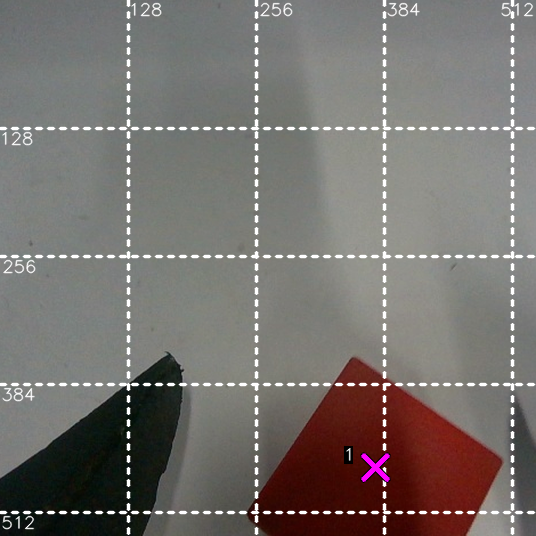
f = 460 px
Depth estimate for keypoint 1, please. 8.4 centimeters
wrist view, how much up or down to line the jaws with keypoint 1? down: 0.2 centimeters
